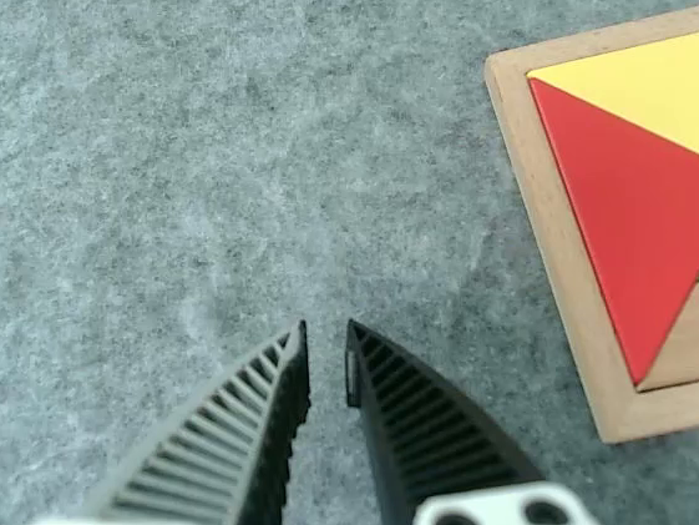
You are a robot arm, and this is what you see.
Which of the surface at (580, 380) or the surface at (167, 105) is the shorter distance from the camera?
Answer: The surface at (580, 380).
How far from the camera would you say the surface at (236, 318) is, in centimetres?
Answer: 17.2 centimetres.
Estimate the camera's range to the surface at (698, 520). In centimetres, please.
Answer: 13.6 centimetres.
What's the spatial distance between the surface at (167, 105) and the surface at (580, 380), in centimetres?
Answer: 16.4 centimetres.
